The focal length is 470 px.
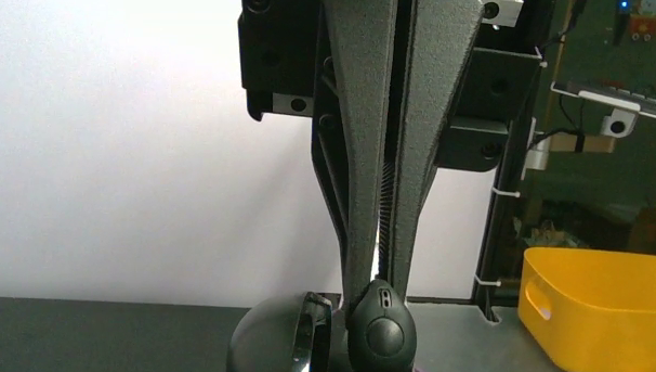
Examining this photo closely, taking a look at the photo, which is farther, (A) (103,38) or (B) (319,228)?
(B) (319,228)

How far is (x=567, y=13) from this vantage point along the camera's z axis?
66.8 cm

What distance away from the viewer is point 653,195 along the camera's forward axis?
8.671ft

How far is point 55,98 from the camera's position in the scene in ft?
2.22

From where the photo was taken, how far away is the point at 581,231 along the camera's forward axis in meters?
2.71

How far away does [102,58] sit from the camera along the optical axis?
2.182 feet

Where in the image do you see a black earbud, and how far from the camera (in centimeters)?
(382, 336), 10.4 centimeters

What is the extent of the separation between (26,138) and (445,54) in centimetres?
72.0

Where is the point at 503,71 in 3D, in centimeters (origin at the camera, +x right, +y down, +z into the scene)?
(6.0, -3.9, 15.7)

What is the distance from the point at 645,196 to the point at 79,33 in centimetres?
299.2

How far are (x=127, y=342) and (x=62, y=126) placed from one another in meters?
0.31

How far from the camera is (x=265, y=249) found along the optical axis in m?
0.75

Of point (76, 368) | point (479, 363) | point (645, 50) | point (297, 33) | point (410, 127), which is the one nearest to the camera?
point (410, 127)

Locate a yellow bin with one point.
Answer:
(637, 307)

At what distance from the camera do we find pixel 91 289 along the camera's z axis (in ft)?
2.44

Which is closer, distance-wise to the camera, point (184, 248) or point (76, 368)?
point (76, 368)

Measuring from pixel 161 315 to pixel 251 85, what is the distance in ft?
2.00

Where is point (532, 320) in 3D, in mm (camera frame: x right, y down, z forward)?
(313, 206, 695)

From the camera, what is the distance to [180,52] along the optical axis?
669 millimetres
